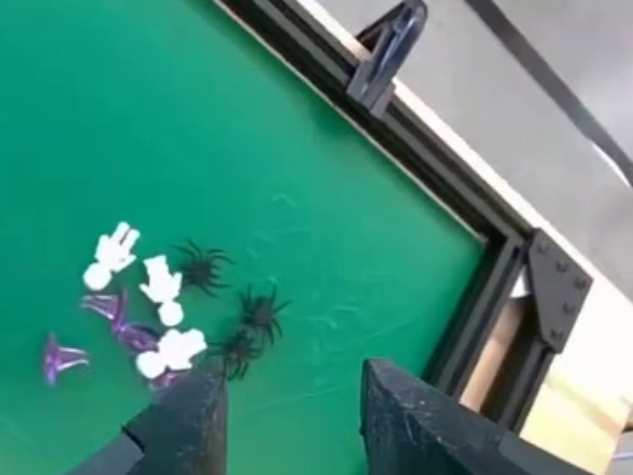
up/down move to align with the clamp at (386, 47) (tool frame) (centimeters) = 7.4 up
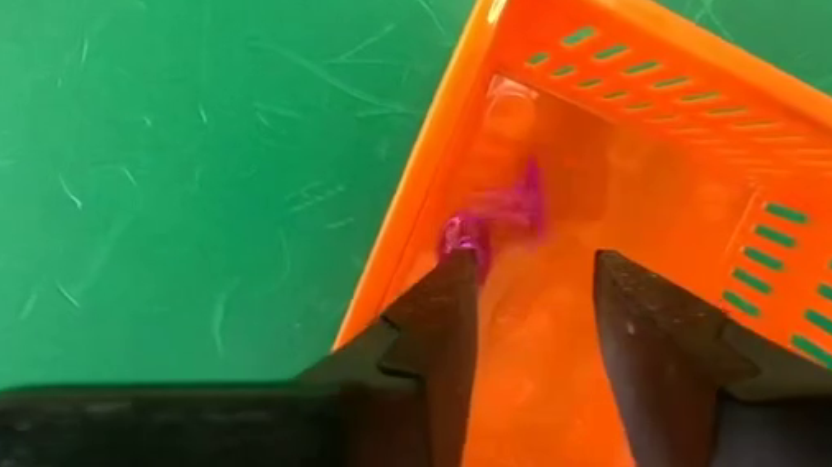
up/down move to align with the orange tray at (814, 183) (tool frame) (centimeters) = 1.0 up
